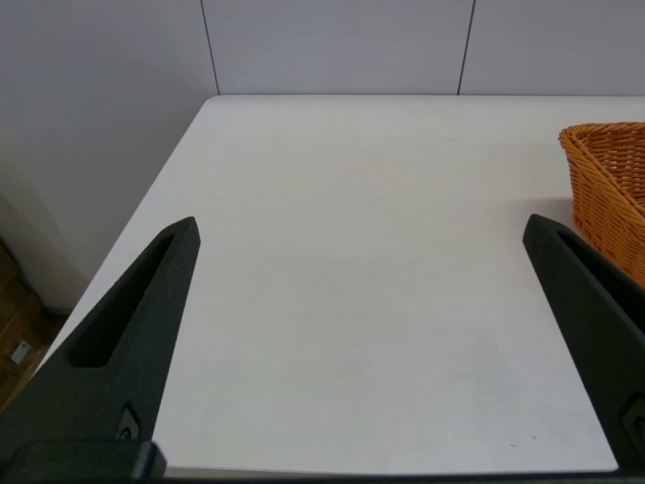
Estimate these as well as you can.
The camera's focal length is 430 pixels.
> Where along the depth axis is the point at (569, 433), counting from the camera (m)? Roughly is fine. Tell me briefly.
Measured from the camera, the point at (569, 433) is 0.29 m away.
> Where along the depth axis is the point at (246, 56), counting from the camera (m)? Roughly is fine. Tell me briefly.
Measured from the camera, the point at (246, 56) is 0.68 m away.
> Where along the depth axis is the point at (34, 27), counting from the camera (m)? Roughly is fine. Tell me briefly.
Measured from the camera, the point at (34, 27) is 0.67 m away.
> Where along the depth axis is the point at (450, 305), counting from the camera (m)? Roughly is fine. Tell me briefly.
Measured from the camera, the point at (450, 305) is 0.38 m away.
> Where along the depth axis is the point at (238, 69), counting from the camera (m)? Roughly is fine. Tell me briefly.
Measured from the camera, the point at (238, 69) is 0.70 m away.
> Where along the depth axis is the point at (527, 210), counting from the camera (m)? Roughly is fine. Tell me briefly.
Measured from the camera, the point at (527, 210) is 0.48 m away.
